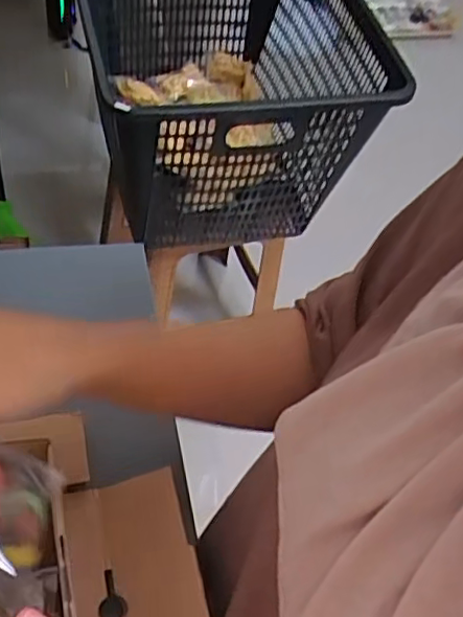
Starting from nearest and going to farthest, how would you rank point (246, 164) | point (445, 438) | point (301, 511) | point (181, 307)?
point (445, 438)
point (301, 511)
point (246, 164)
point (181, 307)

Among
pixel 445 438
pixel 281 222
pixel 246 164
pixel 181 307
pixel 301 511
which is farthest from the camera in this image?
pixel 181 307

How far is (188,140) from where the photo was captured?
0.900m

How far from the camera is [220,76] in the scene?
4.647 feet

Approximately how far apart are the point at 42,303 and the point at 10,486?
30.1 cm

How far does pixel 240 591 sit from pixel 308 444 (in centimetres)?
9.8

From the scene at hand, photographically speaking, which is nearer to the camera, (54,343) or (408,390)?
(408,390)

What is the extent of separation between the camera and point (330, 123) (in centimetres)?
94.9

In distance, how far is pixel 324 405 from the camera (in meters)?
0.265

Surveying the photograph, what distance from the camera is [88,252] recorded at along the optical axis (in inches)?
20.92

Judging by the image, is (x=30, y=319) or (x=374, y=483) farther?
(x=30, y=319)

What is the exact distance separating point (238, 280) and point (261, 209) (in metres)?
0.739

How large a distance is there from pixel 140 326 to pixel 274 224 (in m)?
0.840

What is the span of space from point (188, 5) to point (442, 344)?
1.290 meters

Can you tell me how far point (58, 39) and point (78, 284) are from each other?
2.162m

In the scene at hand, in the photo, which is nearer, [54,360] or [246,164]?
[54,360]

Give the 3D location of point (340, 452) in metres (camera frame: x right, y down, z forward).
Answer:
(0.042, 0.058, 0.252)

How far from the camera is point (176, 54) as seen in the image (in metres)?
1.417

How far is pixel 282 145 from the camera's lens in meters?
0.963

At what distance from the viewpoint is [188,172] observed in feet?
3.153

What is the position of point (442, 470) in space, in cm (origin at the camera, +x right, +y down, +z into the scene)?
(7.2, 5.7, 22.4)

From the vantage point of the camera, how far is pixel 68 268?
53.5 centimetres

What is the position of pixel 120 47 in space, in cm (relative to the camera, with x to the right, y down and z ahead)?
(-23.1, -52.0, 134.0)
